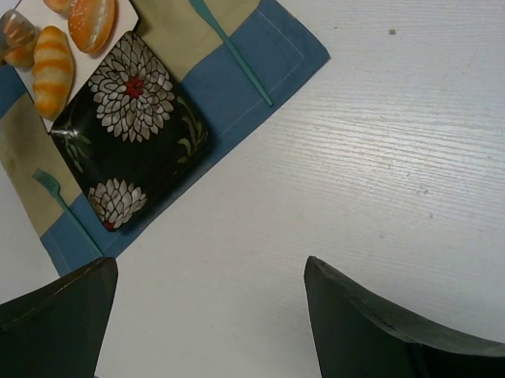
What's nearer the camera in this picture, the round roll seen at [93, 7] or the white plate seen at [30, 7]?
The round roll.
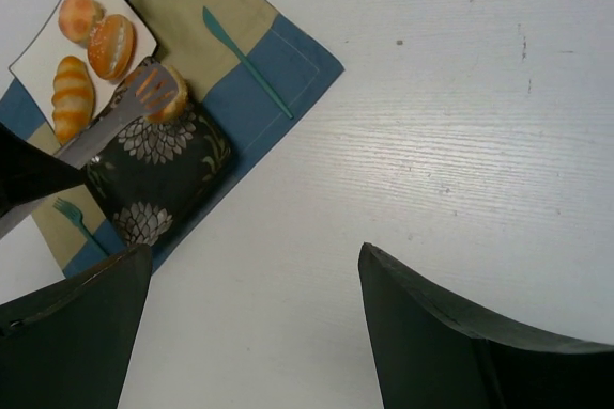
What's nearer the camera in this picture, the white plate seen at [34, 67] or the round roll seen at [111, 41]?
The round roll.
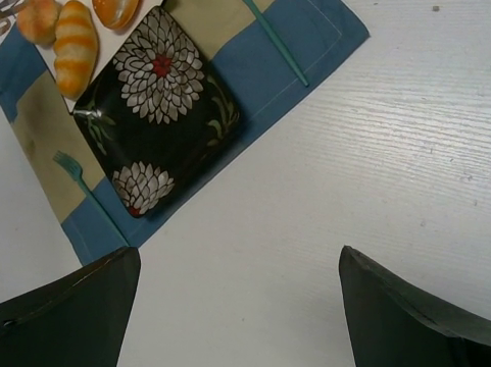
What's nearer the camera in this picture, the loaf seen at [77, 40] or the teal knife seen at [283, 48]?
The teal knife.
